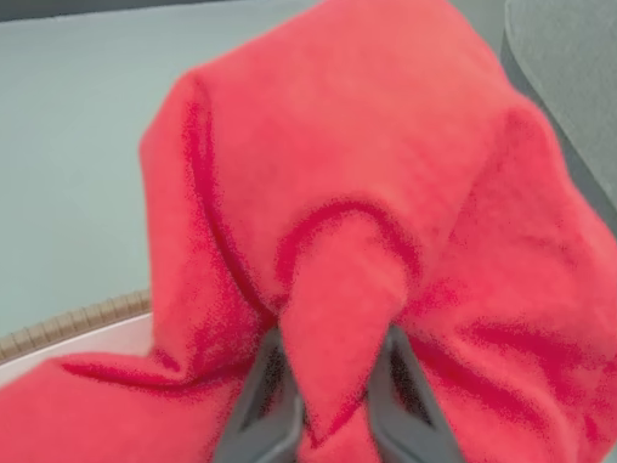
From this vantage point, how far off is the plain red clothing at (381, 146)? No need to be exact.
4 in
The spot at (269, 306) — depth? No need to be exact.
4 in
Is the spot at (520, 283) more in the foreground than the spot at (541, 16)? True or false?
true
